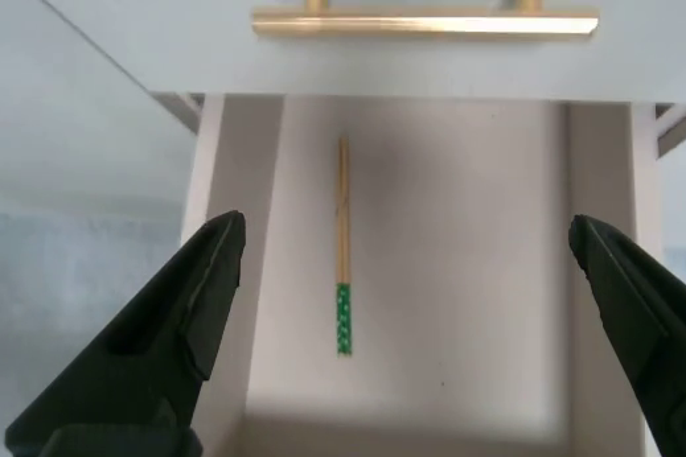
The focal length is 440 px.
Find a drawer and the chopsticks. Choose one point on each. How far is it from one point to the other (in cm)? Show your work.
Drawer: pixel (488, 264), depth ≈ 44.1 cm
Chopsticks: pixel (343, 251), depth ≈ 46.0 cm
Difference across the image ≈ 15.0 cm
Depth difference = 46.0 - 44.1 = 1.9 cm
Straight-line distance = √(difference across the image² + depth difference²) = √(15.0² + 1.9²) = 15.1 cm
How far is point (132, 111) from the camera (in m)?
0.288
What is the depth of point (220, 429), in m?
0.392
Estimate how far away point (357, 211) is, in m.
0.463
